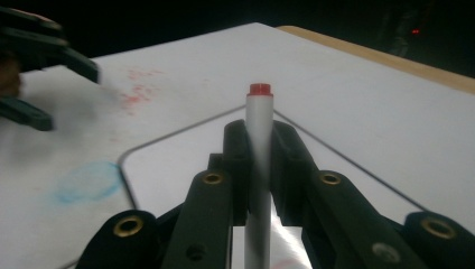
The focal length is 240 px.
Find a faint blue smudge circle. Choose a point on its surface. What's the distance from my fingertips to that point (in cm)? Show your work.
Where the fingertips would meet: pixel (256, 148), depth: about 11.2 cm
Faint blue smudge circle: pixel (91, 182), depth: about 19.8 cm
Ahead = object depth - fingertip depth = 19.8 - 11.2 = 8.6 cm
Right of the fingertips: about -12.8 cm
Down from the fingertips: about 3.3 cm
Straight-line distance = sqrt(ahead^2 + right^2 + down^2) = sqrt(8.6^2 + (-12.8)^2 + 3.3^2) = 15.8 cm
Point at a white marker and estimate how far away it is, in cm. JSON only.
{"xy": [259, 101], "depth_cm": 9.0}
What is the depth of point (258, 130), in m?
0.091
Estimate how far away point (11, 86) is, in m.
0.243
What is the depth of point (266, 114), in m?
0.091
